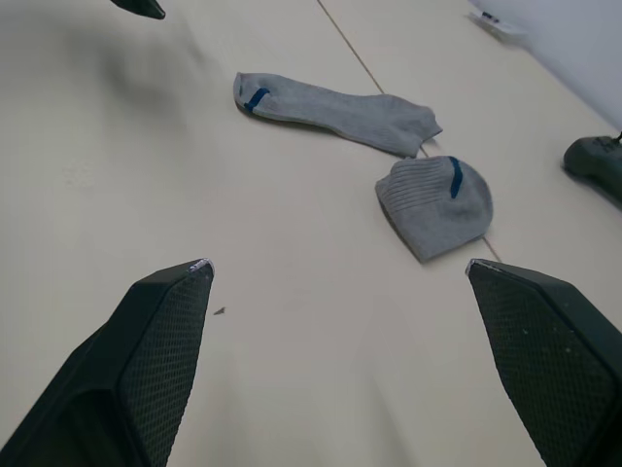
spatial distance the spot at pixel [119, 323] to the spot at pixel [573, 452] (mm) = 81
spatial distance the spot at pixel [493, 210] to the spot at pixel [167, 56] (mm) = 326
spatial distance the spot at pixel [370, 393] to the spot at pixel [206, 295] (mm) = 141
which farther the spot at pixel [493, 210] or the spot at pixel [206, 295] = spot at pixel [493, 210]
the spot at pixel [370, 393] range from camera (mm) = 208
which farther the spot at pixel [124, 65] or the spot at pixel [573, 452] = spot at pixel [124, 65]
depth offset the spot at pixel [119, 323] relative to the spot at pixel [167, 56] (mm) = -262
